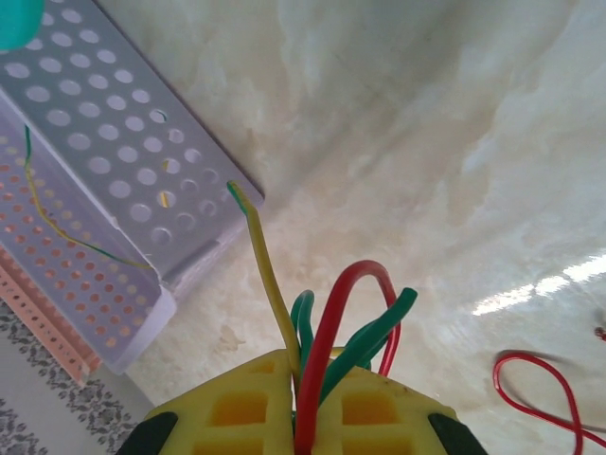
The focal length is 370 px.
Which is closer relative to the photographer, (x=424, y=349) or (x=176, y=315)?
(x=424, y=349)

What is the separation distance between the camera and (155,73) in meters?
0.22

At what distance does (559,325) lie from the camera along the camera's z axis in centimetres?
15.5

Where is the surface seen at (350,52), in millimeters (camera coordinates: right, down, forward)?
(19, -71, 148)

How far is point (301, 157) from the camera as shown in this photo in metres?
0.19

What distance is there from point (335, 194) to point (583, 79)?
10.8cm

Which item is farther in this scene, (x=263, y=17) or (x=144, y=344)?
(x=144, y=344)

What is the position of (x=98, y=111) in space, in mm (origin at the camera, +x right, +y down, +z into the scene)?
(-102, -60, 184)

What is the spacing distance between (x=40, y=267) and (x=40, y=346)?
0.53 metres

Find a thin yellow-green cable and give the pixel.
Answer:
(87, 245)

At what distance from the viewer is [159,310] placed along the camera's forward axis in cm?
18.2

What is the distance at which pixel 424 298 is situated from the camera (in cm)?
19.0

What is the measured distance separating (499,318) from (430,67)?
0.12 m

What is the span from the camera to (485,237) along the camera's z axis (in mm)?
155

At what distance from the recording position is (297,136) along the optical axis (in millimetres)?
185

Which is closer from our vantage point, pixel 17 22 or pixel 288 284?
pixel 17 22

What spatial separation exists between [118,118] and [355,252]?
14.2cm

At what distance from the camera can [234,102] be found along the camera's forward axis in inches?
7.81
